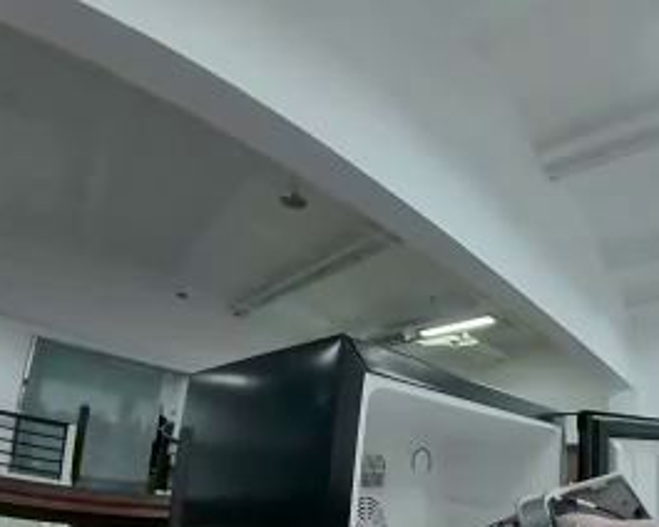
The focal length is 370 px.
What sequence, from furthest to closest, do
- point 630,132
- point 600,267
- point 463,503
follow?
point 600,267 > point 630,132 > point 463,503

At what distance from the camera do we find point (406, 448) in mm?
505

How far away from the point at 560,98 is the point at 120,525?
3.212 m

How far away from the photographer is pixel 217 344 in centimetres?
535.8

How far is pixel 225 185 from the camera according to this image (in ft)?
10.627

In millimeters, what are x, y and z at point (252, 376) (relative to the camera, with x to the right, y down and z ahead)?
(-69, 94, 320)

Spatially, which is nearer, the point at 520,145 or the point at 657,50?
the point at 657,50

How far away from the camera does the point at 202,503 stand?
330mm

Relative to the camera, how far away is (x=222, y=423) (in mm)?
343

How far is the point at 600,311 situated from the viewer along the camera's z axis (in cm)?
301.6

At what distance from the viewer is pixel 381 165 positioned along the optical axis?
5.062 ft

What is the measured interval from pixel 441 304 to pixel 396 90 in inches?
135.91

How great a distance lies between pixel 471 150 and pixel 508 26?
2.980 feet

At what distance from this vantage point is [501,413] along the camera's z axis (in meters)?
0.328

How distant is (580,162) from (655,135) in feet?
1.974

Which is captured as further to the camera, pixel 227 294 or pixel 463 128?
pixel 227 294

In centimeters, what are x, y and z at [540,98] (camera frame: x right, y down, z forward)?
(141.5, -126.8, 241.8)

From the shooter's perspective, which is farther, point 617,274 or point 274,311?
point 274,311

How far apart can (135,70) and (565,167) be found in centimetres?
281.1

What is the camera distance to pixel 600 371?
3.077m

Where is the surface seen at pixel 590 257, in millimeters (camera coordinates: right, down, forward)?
(2451, -173, 3081)

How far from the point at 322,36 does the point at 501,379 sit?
4.728 m

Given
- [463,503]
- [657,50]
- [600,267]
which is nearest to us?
[463,503]
